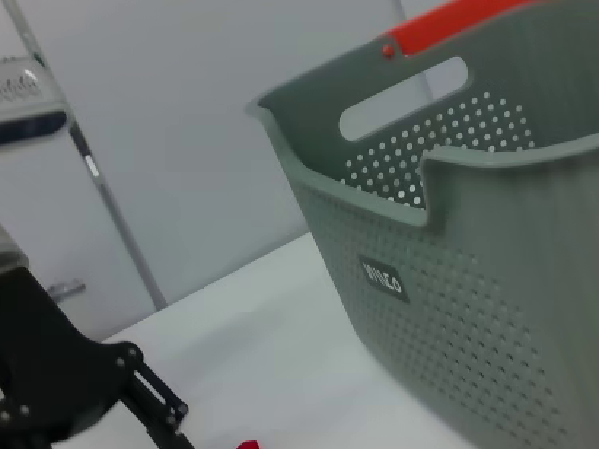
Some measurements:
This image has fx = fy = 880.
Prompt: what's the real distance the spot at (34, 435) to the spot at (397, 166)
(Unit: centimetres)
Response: About 33.3 cm

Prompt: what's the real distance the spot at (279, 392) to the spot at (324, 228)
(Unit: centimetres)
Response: About 15.3 cm

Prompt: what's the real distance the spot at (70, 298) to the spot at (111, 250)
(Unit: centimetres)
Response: About 6.2 cm

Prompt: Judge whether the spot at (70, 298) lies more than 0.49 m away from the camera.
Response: Yep

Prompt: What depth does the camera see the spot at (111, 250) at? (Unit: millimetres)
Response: About 881 mm

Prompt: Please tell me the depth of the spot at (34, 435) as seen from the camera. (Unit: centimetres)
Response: About 47.0 cm

